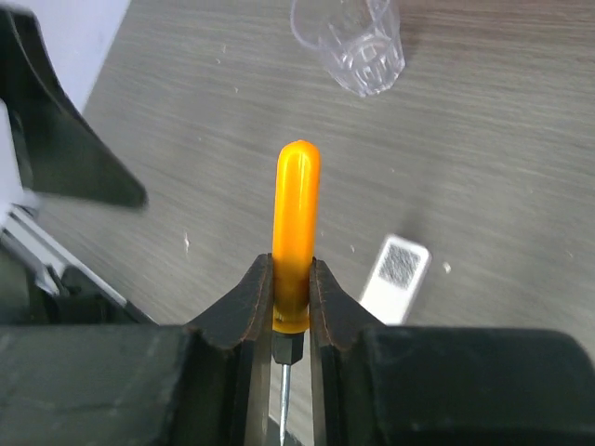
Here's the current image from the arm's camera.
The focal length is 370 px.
When you look at this picture and think about how far things are from the camera, which would you say is nearer, the screwdriver at (296, 223) or pixel (463, 163)?
=> the screwdriver at (296, 223)
What's the front-to-back distance from pixel (544, 122) to pixel (219, 214), relative to the camera?
=> approx. 12.9 cm
Find the distance between pixel (453, 98) and the camera.
=> approx. 30.6 cm
Estimate how far from the lens pixel (31, 237) is.
=> approx. 56.4 cm
Depth of pixel (489, 208) from the viewer?
=> approx. 27.9 cm
Find the real distance, not the image one, between pixel (219, 214) and the screwdriver at (296, 223).
=> approx. 28.3 cm
